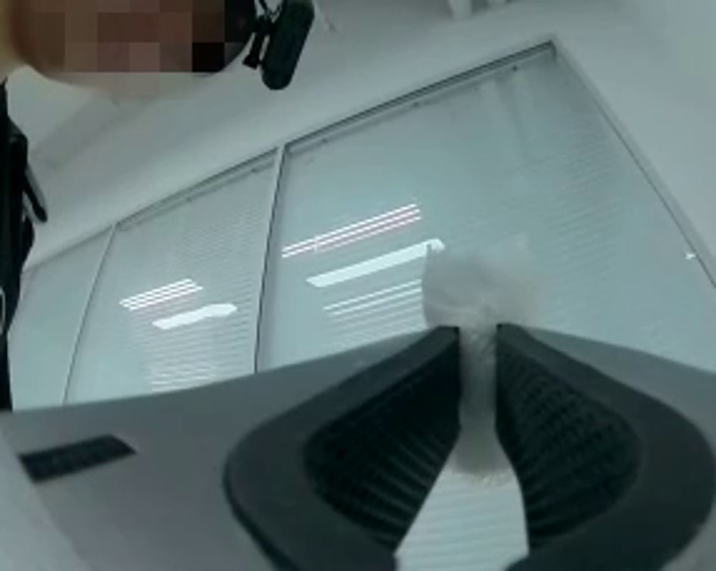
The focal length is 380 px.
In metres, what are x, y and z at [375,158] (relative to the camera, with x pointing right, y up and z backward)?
(0.044, 0.397, -1.169)

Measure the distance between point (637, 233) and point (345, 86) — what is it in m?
1.201

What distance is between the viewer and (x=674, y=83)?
2.148 feet

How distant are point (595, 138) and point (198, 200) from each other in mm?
1531

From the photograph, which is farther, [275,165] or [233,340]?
[275,165]

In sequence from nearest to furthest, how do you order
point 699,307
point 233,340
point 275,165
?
point 699,307
point 233,340
point 275,165

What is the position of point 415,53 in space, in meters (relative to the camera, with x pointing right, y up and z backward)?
(0.181, 0.869, -1.244)

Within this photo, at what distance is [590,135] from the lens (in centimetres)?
78.8

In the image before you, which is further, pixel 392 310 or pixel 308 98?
pixel 308 98

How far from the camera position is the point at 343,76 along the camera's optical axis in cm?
141.6

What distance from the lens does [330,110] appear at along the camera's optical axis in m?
1.356

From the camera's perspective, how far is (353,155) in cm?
123.1

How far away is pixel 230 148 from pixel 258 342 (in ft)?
3.049

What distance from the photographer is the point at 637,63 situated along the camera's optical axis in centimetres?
73.3

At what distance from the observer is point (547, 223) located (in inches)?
31.16

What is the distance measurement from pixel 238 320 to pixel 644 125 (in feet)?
4.128

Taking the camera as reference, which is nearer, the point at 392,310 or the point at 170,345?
the point at 392,310

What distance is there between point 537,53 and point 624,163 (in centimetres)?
56.0

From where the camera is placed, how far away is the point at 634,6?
71.3 cm

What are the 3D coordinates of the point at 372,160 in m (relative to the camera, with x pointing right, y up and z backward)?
(0.036, 0.388, -1.170)

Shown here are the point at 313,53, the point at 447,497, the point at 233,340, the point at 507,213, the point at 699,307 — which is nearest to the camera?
the point at 699,307

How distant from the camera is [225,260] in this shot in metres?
1.346

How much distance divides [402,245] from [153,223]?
1307 mm
